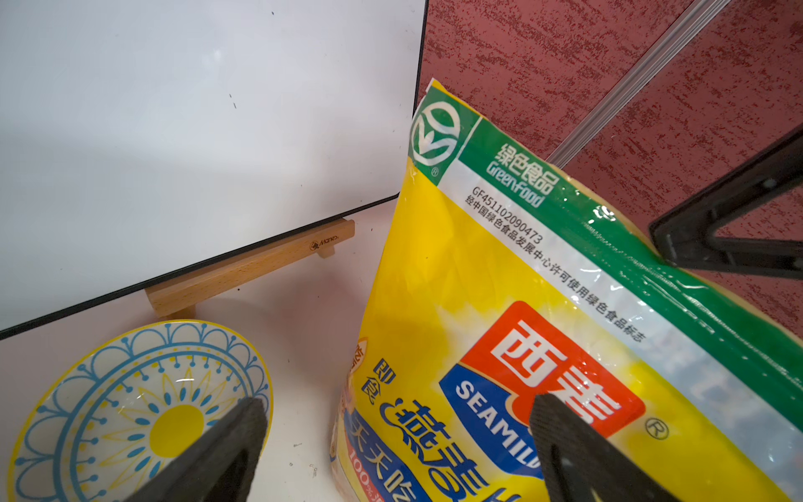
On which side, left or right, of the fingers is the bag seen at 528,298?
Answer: right
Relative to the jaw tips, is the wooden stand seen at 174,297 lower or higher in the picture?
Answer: higher
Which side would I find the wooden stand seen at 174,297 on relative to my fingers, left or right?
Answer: left
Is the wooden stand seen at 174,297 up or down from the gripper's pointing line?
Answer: down
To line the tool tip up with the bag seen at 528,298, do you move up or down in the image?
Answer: up
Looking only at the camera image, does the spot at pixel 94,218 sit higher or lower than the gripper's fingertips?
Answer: higher
